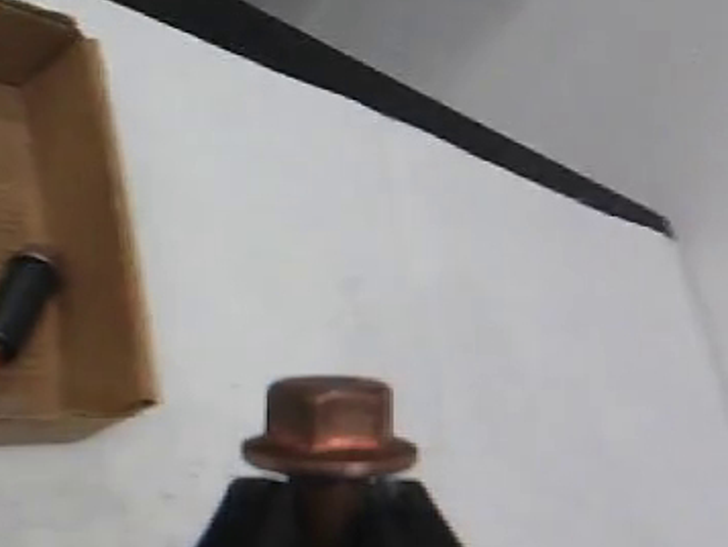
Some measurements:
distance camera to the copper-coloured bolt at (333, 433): 11 centimetres.
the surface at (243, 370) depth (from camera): 43 centimetres.
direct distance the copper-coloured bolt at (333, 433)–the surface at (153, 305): 31 centimetres.
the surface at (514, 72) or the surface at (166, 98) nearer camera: The surface at (166, 98).
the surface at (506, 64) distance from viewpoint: 105 centimetres.
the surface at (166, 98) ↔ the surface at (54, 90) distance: 9 centimetres.
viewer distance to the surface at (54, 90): 38 centimetres.
